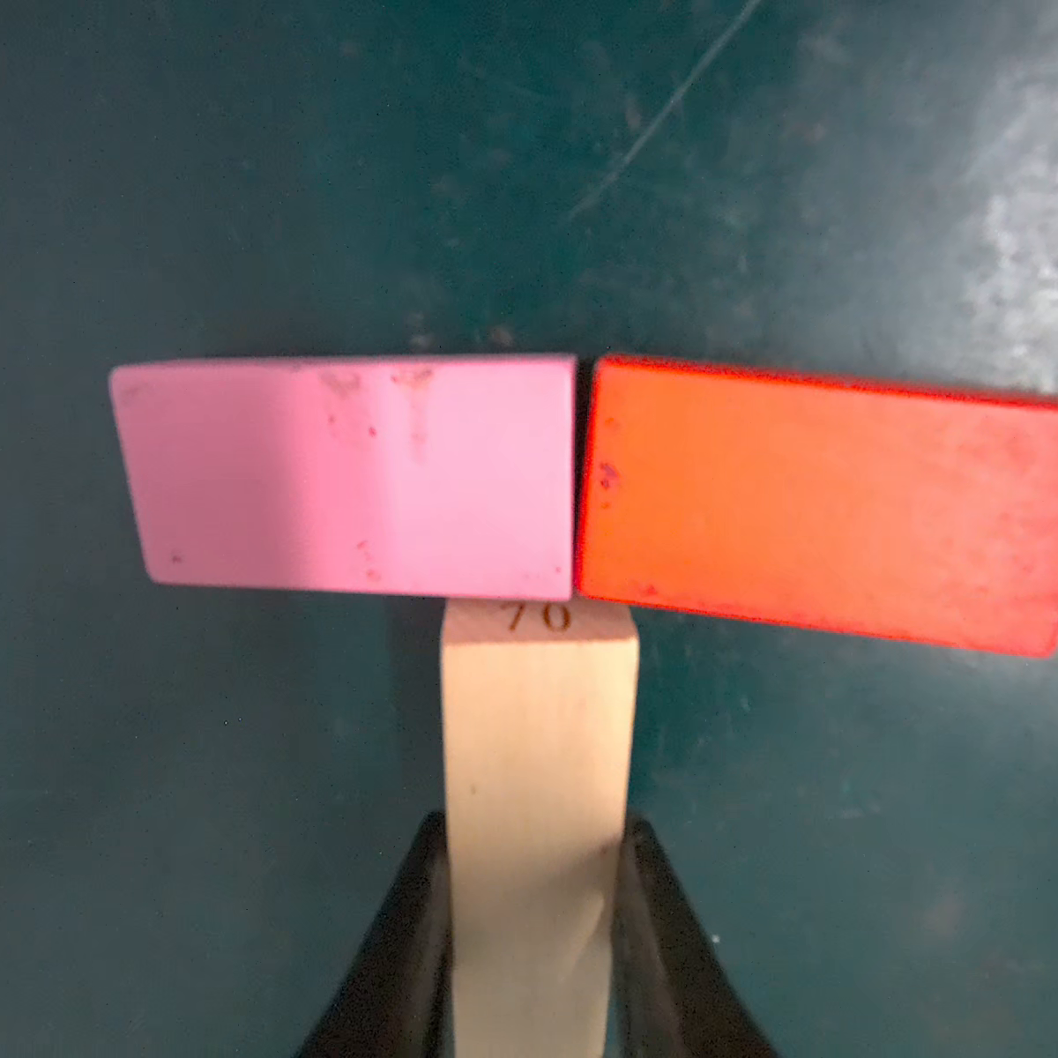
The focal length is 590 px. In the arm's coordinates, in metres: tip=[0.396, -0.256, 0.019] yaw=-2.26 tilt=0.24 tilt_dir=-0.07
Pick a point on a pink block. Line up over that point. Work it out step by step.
Pink block: pixel (328, 475)
Spot straight below the gripper: (537, 851)
Gap right in the picture ~ -0.024 m
Gap up in the picture ~ 0.059 m
Picture right, in the arm's axes = (cos(yaw), sin(yaw)) = (cos(-2.26), sin(-2.26)) = (-0.636, -0.772)
Picture up, in the arm's axes = (-sin(yaw), cos(yaw)) = (0.772, -0.636)
Move = gap right * picture right + gap up * picture up = -0.024 * (-0.636, -0.772) + 0.059 * (0.772, -0.636) = (0.061, -0.019) m
Target = tip + move = (0.396, -0.256) + (0.061, -0.019) = (0.457, -0.275) m
Length of the move = sqrt(0.061**2 + (-0.019)**2) = 0.064 m
Lined up before the move (within 0.02 m)? 0.064 >= 0.02, so no
